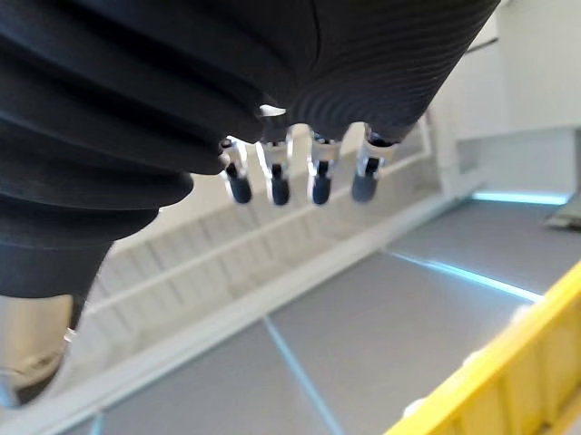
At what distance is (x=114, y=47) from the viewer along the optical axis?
0.040m

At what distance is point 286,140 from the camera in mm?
152

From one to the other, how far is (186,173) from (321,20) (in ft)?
0.160

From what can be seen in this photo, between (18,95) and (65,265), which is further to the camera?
(65,265)

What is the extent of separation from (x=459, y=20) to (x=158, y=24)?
0.069 m

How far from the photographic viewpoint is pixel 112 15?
1.42 inches

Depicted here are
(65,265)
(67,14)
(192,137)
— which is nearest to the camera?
(67,14)

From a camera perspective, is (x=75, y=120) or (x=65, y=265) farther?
(x=65, y=265)

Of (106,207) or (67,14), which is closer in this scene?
(67,14)

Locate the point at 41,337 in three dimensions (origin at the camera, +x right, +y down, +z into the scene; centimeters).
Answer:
(-10.8, 4.8, 11.9)

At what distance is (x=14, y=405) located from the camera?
0.443 ft

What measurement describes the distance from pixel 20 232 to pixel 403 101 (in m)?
0.106

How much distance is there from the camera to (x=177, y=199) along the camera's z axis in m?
0.080

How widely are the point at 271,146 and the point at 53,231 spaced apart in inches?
4.52

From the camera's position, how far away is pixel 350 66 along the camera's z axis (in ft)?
0.220

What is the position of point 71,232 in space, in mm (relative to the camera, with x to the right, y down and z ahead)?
(-53, 1, 67)

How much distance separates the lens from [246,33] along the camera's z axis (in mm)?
46

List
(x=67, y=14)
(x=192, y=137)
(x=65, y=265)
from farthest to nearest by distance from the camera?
(x=65, y=265), (x=192, y=137), (x=67, y=14)

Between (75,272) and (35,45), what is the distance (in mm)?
90

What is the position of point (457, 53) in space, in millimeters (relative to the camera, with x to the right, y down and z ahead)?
(45, -46, 70)

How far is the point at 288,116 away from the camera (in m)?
0.090

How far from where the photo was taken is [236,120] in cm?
6.2
